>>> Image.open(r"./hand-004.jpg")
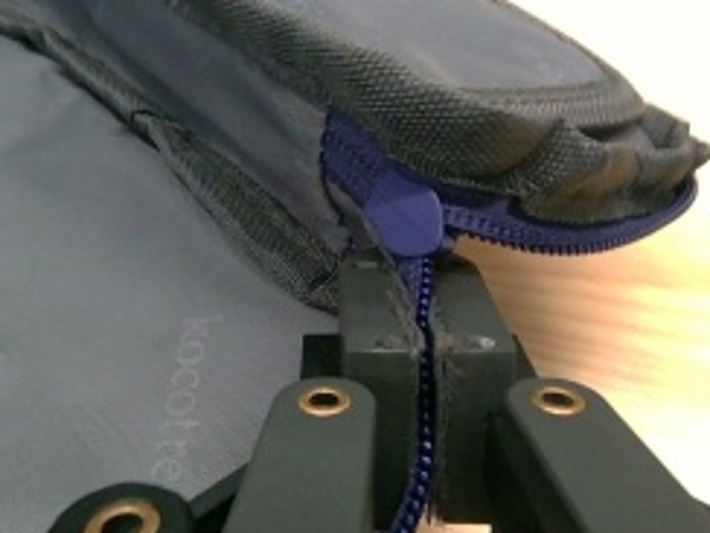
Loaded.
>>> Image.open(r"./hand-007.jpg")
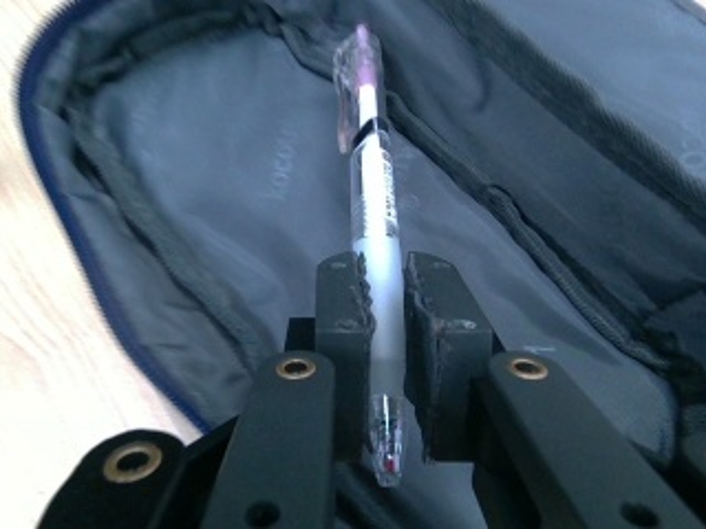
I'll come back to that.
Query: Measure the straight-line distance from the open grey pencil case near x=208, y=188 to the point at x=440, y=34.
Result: ~3.4 in.
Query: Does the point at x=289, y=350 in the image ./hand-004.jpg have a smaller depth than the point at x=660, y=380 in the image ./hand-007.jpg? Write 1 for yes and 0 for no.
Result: 0
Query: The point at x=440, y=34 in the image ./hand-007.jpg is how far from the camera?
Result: ~5.6 in.
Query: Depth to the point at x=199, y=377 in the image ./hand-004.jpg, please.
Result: ~6.3 in.
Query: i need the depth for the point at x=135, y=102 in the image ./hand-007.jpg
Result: ~6.5 in.
